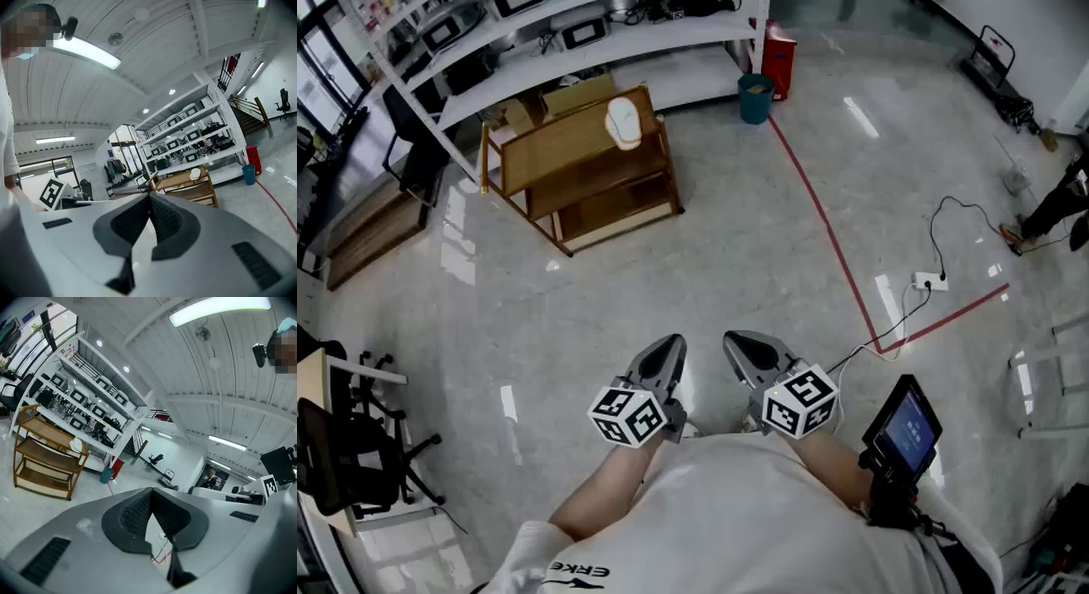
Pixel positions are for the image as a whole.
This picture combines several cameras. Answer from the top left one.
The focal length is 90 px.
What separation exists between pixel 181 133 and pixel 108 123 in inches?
106.76

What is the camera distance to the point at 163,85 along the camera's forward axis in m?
2.114

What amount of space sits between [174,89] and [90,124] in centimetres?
303.5

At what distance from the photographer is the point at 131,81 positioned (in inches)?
73.33

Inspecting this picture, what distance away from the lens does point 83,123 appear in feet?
8.179

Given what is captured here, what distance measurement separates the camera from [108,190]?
4032mm

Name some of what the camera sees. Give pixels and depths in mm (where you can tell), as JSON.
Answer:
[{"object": "slipper", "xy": [195, 172], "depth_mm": 870}, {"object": "rack", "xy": [188, 187]}]

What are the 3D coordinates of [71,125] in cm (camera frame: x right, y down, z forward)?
(-233.7, -69.3, 213.1)

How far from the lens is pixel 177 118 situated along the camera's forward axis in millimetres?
1698

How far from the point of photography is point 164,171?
2.006 metres

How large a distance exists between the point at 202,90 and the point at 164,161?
5.817ft

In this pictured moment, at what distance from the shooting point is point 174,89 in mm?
2467

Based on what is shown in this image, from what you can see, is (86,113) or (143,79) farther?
(86,113)

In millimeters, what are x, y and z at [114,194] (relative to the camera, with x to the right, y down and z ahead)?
(-1602, 2157, 3696)

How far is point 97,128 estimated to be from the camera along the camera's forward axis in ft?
9.508

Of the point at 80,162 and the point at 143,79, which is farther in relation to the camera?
the point at 80,162

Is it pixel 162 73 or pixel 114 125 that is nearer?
pixel 162 73

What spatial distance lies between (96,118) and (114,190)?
11.041 ft
